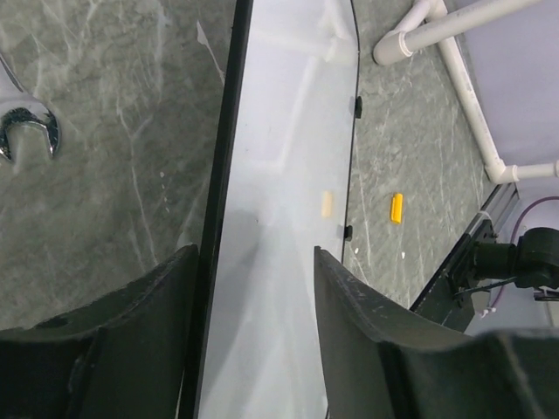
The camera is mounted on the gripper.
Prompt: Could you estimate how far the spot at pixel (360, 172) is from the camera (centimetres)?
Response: Roughly 48.8 centimetres.

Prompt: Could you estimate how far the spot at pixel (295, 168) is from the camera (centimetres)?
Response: Roughly 21.6 centimetres.

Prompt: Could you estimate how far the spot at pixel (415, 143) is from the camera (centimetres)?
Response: Roughly 58.4 centimetres.

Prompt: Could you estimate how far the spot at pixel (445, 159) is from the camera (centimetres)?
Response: Roughly 64.7 centimetres.

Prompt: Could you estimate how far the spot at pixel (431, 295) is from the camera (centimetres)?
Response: Roughly 58.1 centimetres.

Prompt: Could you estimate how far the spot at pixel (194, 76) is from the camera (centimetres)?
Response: Roughly 33.7 centimetres.

